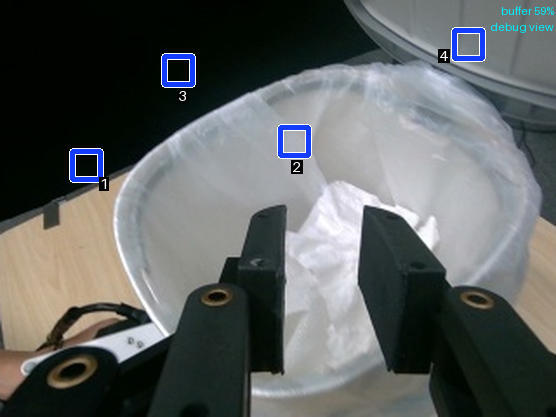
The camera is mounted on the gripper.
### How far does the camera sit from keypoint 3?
about 1256 millimeters

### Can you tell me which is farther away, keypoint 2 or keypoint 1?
keypoint 1

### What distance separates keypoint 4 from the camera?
about 203 millimeters

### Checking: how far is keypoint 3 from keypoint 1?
about 451 millimeters

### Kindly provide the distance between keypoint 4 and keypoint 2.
about 125 millimeters

